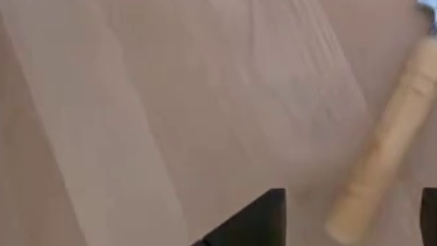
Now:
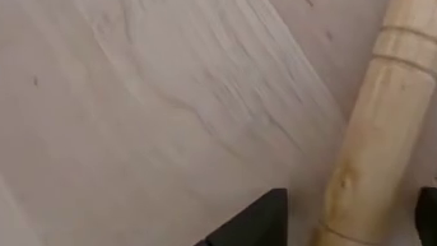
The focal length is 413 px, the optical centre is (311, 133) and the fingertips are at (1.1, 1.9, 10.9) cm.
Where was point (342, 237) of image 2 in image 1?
[365, 183]
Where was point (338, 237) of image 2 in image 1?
[361, 185]
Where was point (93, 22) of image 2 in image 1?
[234, 44]
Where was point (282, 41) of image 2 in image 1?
[342, 67]
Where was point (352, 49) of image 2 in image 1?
[383, 78]
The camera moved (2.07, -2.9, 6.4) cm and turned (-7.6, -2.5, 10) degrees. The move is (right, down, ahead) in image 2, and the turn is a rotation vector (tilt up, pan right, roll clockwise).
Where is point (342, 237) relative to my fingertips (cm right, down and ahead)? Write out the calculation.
Match in image 1: (365, 183)
Lens distortion: small
Without the rotation = (365, 183) rotated by (7.6, 2.5, -10) degrees = (386, 117)
Parallax in y = 117 - 237 = -120 px
Pixels from centre = 117 - 133 = -16 px
Depth = (focal length * move down - pixels from centre * move ahead) / parallax = (413 * (-2.9) - (-16) * 6.4) / (-120) = (-1197.7 - (-102.4)) / (-120) = -1095.3 / (-120) = 9.1 cm
Right of the camera = (x - centre x) * depth / focal length = (342 - 311) * 9.1 / 413 = 0.7 cm
Down from the camera = (y - centre y) * depth / focal length = (237 - 133) * 9.1 / 413 = 2.3 cm
Offset = (right, down, depth) - fingertips = (0.7, 2.3, 9.1) - (1.1, 1.9, 10.9) = (-0.4, 0.4, -1.8) cm
Between the fingers? yes
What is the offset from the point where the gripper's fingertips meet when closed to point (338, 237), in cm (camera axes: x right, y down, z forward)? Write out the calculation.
Match in image 1: (361, 185)
Lens distortion: small
Without the rotation = (361, 185) rotated by (7.6, 2.5, -10) degrees = (382, 119)
Parallax in y = 119 - 237 = -118 px
Pixels from centre = 119 - 133 = -14 px
Depth = (focal length * move down - pixels from centre * move ahead) / parallax = (413 * (-2.9) - (-14) * 6.4) / (-118) = (-1197.7 - (-89.6)) / (-118) = -1108.1 / (-118) = 9.4 cm
Right of the camera = (x - centre x) * depth / focal length = (338 - 311) * 9.4 / 413 = 0.6 cm
Down from the camera = (y - centre y) * depth / focal length = (237 - 133) * 9.4 / 413 = 2.4 cm
Offset = (right, down, depth) - fingertips = (0.6, 2.4, 9.4) - (1.1, 1.9, 10.9) = (-0.5, 0.5, -1.5) cm
Between the fingers? yes
